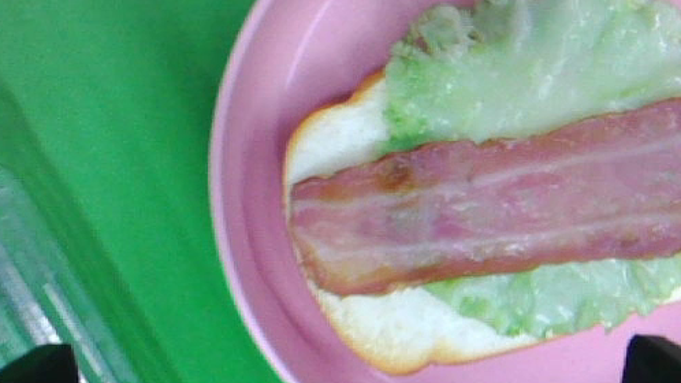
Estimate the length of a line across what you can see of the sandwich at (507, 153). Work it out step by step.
Physical span ≈ 11.1 cm
Edge pixels: (453, 6), (573, 331)
Apparent span = √((573 - 453)² + (331 - 6)²) = 346 px
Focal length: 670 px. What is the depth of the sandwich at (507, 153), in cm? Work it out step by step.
Distance = focal length × physical span / apparent span = 670 × 11.1 / 346 = 21.5 cm
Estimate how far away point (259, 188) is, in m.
0.23
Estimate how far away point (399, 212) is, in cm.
21.4
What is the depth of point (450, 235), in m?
0.22
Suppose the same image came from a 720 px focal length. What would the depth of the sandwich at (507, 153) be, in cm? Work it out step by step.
Distance = focal length × physical span / apparent span = 720 × 11.1 / 346 = 23.1 cm
